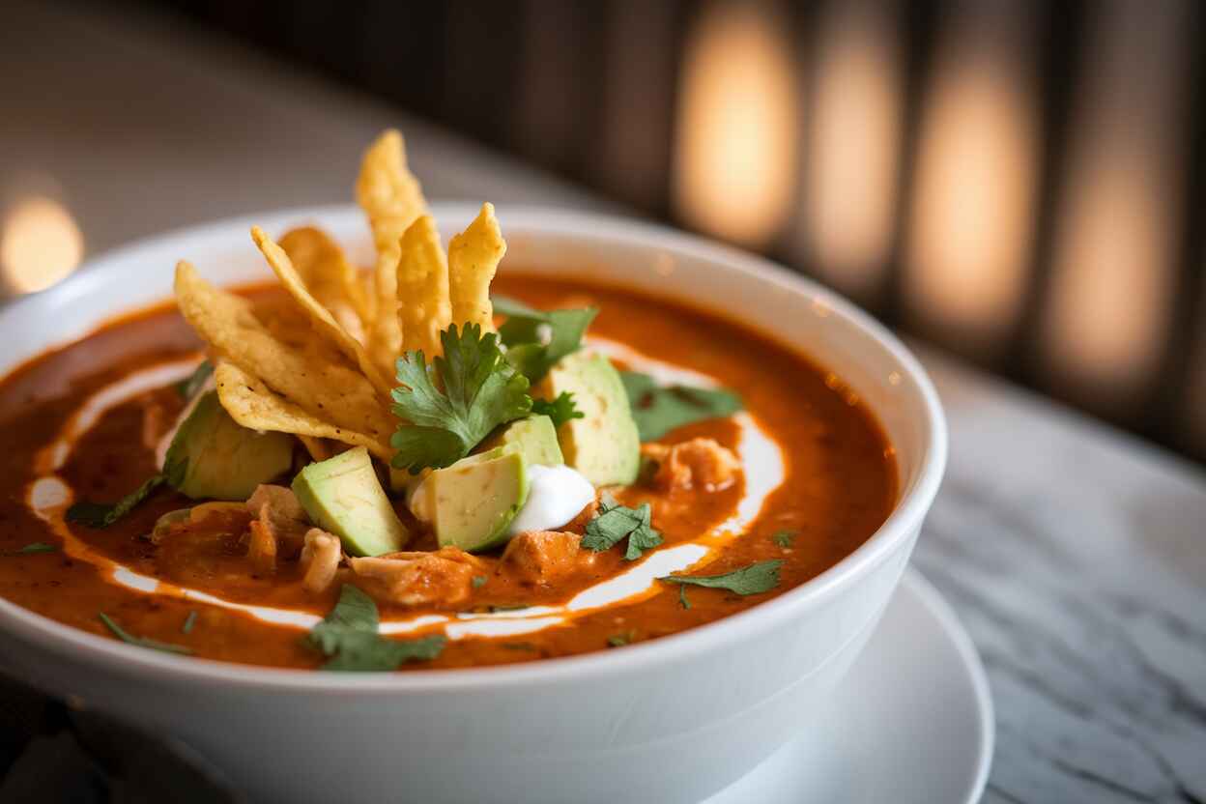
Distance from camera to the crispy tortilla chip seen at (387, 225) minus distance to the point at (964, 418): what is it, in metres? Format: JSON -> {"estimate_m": -0.138}
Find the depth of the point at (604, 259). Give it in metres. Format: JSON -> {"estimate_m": 0.483}
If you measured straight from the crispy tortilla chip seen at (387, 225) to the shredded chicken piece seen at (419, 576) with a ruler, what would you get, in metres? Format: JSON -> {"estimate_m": 0.096}
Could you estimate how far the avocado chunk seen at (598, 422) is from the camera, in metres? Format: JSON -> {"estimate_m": 0.384}
